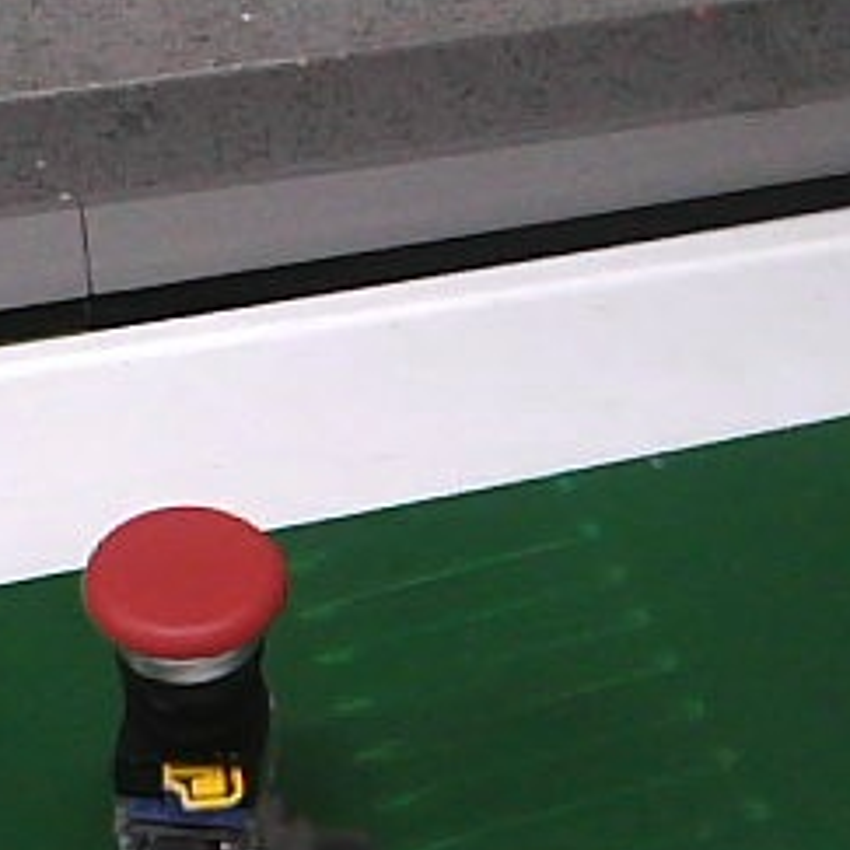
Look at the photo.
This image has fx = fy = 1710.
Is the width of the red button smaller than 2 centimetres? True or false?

False

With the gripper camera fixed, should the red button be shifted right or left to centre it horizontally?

right

